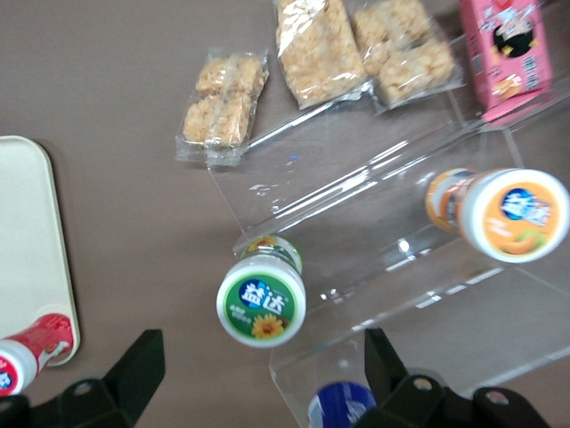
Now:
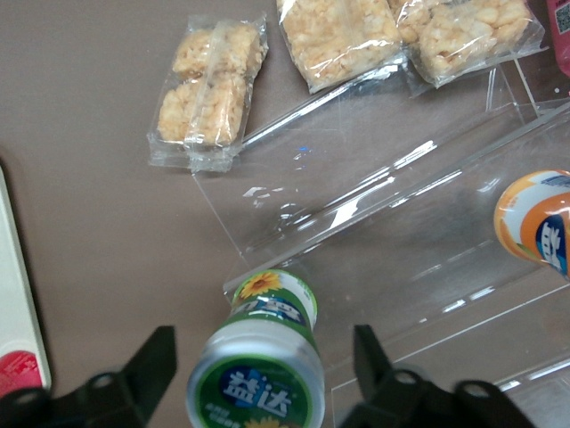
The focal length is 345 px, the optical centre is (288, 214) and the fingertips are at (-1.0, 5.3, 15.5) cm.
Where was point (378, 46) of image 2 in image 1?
[349, 78]
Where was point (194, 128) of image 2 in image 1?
[212, 133]
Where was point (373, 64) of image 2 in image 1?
[346, 90]
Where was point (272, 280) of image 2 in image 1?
[270, 241]
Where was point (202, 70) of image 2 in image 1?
[219, 90]
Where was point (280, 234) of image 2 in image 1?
[274, 217]
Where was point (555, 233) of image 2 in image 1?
[454, 205]
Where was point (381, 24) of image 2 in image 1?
[352, 62]
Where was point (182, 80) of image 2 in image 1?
[203, 97]
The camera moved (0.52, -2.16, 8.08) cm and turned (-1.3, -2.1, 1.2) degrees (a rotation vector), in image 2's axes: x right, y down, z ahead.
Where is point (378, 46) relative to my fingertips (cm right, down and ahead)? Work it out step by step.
Same point in image 1: (349, 78)
Lens distortion: small
With the camera's turn undone = (349, 78) rotated by (1.3, 2.1, -1.2) degrees = (360, 66)
Shift in y = 66 - 46 = 20 px
Pixels from centre = 66 - 214 = -148 px
Depth = (focal length * move down - pixels from centre * move ahead) / shift = (345 * (-2.16) - (-148) * 8.08) / 20 = (-745.2 - (-1195.84)) / 20 = 450.64 / 20 = 22.5 cm
Right of the camera = (x - centre x) * depth / focal length = (378 - 288) * 22.5 / 345 = 5.9 cm
Down from the camera = (y - centre y) * depth / focal length = (46 - 214) * 22.5 / 345 = -11.0 cm
From the fingertips = (right, down, depth) - fingertips = (5.9, -11.0, 22.5) - (-1.0, 5.3, 15.5) = (6.9, -16.3, 7.0) cm
Between the fingers? no
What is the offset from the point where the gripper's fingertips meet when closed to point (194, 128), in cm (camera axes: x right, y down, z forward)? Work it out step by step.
Same point in image 1: (212, 133)
Lens distortion: small
With the camera's turn undone = (212, 133) rotated by (1.3, 2.1, -1.2) degrees = (223, 127)
Shift in x = 223 - 194 = 29 px
Pixels from centre = 223 - 288 = -65 px
Depth = (focal length * move right - pixels from centre * move ahead) / shift = (345 * 0.52 - (-65) * 8.08) / 29 = (179.4 - (-525.2)) / 29 = 704.6 / 29 = 24.3 cm
Right of the camera = (x - centre x) * depth / focal length = (194 - 288) * 24.3 / 345 = -6.6 cm
Down from the camera = (y - centre y) * depth / focal length = (128 - 214) * 24.3 / 345 = -6.1 cm
From the fingertips = (right, down, depth) - fingertips = (-6.6, -6.1, 24.3) - (-1.0, 5.3, 15.5) = (-5.6, -11.4, 8.8) cm
Between the fingers? no
